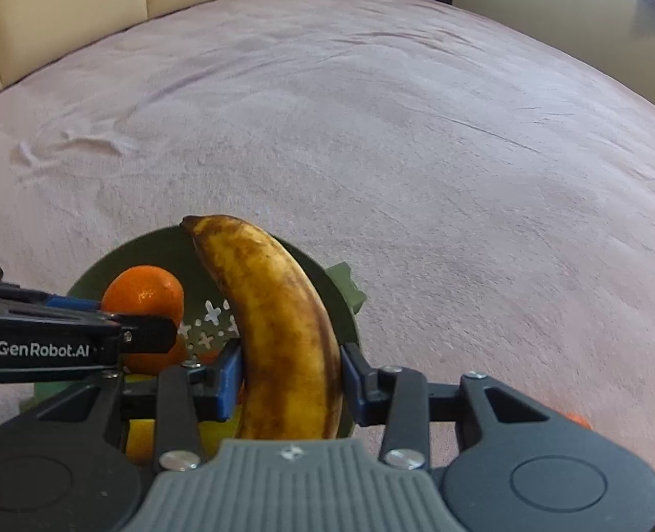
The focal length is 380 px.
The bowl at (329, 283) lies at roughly 22.5 cm from the camera.
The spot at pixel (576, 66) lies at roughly 90.3 cm from the camera.
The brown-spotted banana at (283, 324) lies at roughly 12.5 cm from the camera.
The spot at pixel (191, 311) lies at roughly 28.0 cm from the camera.
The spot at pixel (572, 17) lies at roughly 131.6 cm from the camera.
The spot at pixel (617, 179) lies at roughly 48.8 cm from the camera.
